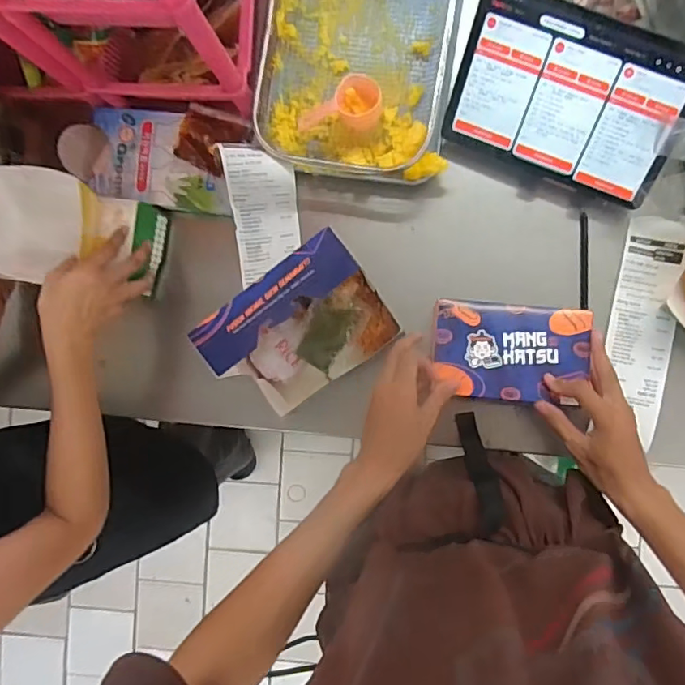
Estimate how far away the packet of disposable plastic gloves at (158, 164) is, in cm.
65.8
